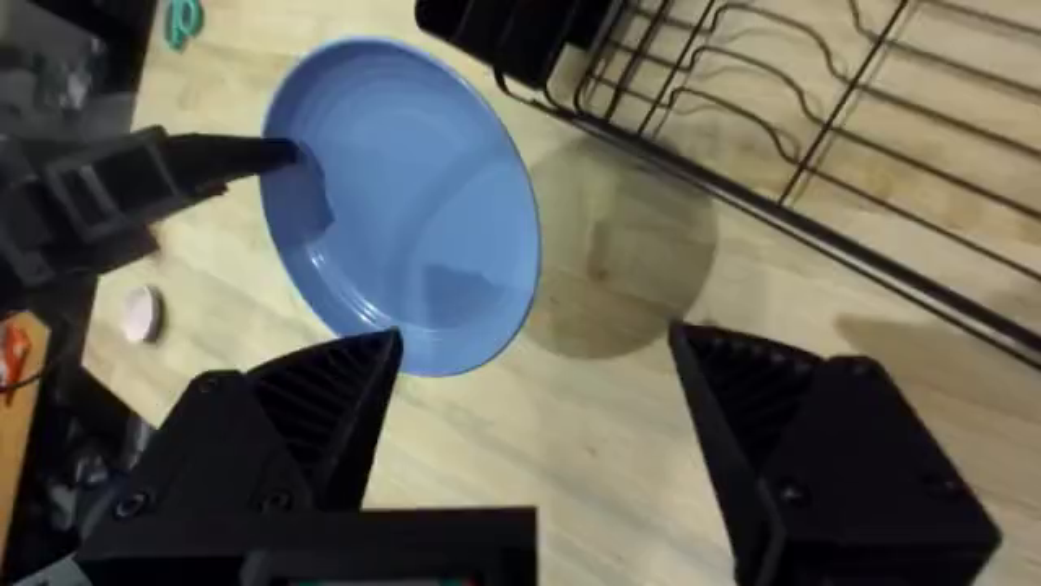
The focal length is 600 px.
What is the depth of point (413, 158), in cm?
30.2
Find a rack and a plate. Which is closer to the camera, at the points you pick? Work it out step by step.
Rack: at (836, 108), depth ≈ 36.0 cm
Plate: at (402, 214), depth ≈ 32.1 cm
Depths: 32.1 < 36.0
Closer to the camera: plate
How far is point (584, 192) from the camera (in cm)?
46.0
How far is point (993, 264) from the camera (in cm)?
32.2
